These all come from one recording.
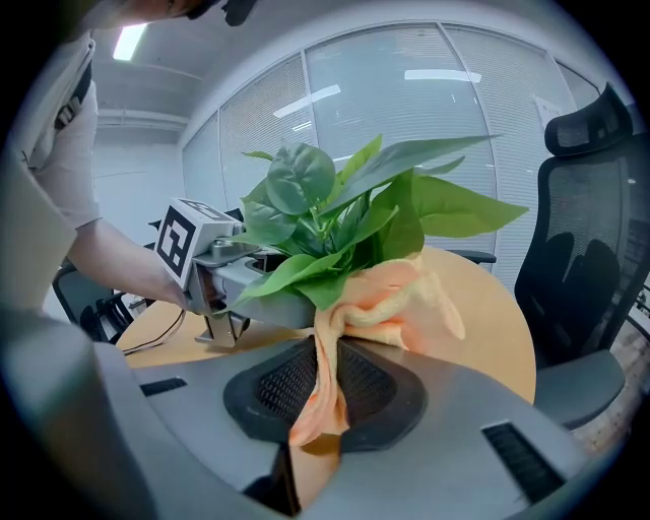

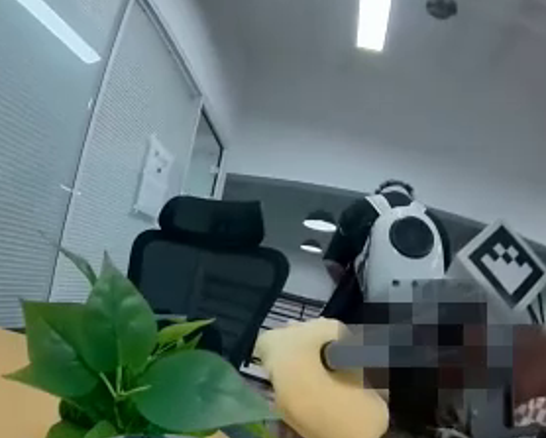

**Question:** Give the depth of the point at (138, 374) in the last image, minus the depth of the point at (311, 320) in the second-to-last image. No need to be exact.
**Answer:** 2 inches

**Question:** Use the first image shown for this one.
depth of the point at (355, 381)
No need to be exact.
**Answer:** ~3 inches

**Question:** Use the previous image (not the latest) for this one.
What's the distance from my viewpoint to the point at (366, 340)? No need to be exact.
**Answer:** ~4 inches

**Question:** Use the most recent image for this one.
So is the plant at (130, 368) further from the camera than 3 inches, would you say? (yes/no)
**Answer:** yes

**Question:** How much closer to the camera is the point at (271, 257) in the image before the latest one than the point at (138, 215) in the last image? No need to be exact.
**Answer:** 60 inches

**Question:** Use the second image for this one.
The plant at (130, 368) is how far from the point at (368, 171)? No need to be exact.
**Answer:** ~136 inches

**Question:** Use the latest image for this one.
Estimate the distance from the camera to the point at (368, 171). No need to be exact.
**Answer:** ~133 inches

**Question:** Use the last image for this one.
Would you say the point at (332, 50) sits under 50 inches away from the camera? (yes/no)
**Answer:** no

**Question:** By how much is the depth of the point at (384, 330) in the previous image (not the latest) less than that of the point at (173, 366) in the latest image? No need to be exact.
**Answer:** 3 inches

